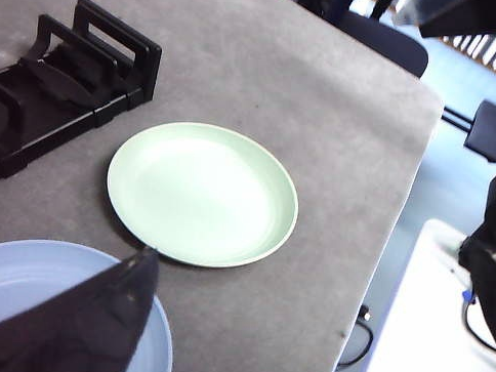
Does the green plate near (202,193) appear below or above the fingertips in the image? above
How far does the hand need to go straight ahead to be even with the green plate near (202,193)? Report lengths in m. 0.358
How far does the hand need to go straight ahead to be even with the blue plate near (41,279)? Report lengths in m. 0.210
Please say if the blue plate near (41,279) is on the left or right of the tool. left
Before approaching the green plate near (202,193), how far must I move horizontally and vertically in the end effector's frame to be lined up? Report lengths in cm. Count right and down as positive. (-12.5, 13.7)
